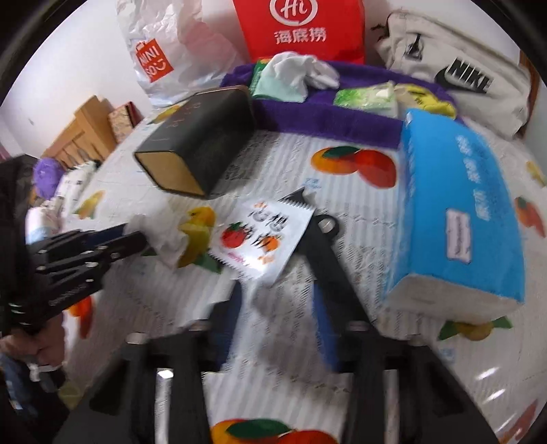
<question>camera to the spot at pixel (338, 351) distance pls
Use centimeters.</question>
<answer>I'd say 6.6 cm.</answer>
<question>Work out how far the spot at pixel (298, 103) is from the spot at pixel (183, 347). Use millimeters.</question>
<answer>I get 221 mm.</answer>
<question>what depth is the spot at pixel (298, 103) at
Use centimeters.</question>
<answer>It's 18.7 cm away.</answer>
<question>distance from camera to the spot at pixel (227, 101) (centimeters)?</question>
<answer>17.3 cm, roughly.</answer>
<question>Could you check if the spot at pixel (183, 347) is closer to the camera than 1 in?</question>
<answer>No.</answer>
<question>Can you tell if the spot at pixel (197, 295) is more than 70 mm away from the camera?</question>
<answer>Yes.</answer>
